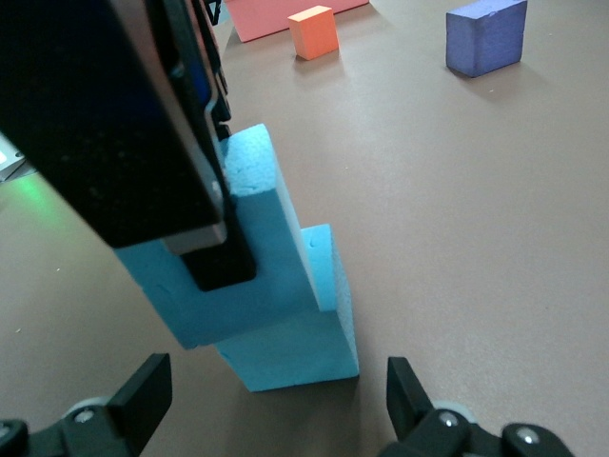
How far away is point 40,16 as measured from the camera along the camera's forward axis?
0.061 m

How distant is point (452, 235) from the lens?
0.832 ft

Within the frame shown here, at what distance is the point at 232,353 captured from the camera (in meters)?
0.184

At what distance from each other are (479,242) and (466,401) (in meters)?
0.108

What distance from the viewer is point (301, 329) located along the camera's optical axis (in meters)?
0.172

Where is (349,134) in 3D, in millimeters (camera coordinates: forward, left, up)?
(399, -46, 103)

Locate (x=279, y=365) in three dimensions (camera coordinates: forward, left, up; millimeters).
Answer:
(189, 14, -70)

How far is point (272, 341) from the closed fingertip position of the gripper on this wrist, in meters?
0.016

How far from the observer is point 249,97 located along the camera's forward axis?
1.870 ft

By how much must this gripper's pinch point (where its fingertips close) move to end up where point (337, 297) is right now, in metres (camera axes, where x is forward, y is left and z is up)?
(0.009, -0.025, 0.028)

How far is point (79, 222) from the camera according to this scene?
0.417 m

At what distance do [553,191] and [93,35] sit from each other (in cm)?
28.8

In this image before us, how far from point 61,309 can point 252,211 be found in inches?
11.03

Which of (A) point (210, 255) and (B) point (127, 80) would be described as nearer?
(B) point (127, 80)

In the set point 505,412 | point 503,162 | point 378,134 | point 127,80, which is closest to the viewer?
point 127,80

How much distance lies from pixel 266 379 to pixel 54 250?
311mm

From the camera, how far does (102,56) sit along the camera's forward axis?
0.220ft

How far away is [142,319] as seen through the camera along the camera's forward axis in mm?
274

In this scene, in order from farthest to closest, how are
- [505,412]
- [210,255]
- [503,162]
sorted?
[503,162]
[505,412]
[210,255]

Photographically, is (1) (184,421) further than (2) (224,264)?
Yes

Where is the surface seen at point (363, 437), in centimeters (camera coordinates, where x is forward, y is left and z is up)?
(17.5, -2.7, -9.9)

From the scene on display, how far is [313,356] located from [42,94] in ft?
0.510

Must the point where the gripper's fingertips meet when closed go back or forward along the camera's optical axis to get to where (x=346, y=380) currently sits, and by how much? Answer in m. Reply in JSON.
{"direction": "forward", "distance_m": 0.034}

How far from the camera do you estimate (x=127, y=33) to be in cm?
6.6

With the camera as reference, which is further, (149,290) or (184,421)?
(184,421)

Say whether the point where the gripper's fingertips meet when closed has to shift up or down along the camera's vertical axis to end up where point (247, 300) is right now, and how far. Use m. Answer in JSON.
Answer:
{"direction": "up", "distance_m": 0.033}

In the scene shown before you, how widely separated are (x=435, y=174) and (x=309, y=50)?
16.27 inches
